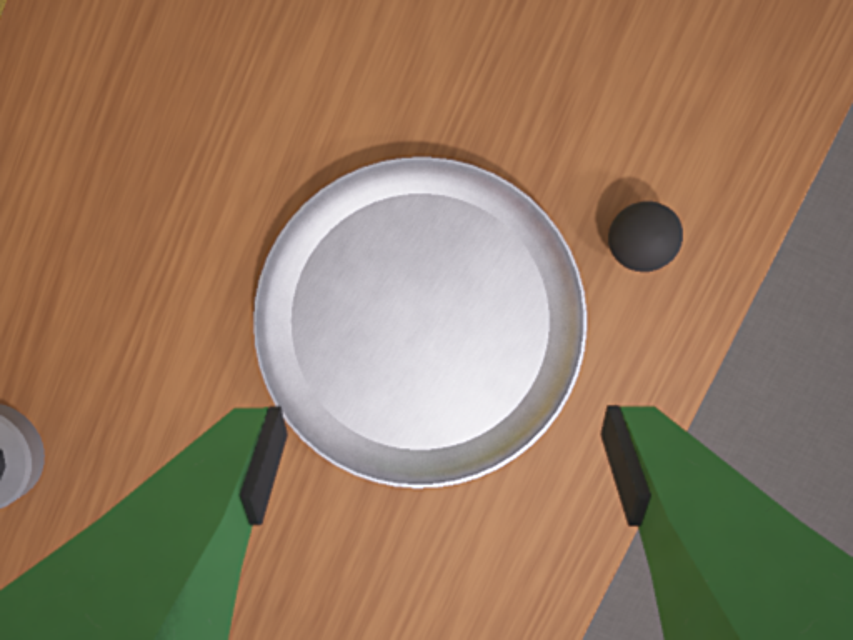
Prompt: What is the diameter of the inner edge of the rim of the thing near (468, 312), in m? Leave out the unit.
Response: 0.265

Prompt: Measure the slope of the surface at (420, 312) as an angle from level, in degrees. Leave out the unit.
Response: 0

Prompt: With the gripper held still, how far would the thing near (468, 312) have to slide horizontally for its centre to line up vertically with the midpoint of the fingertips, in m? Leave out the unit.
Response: 0.030

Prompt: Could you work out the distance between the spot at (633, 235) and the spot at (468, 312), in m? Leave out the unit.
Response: 0.144

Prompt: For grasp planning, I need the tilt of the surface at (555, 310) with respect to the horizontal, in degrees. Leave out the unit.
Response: 21

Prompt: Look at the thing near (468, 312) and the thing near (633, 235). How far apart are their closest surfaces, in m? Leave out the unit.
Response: 0.031

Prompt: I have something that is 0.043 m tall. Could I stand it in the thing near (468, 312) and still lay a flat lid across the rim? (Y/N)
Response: N

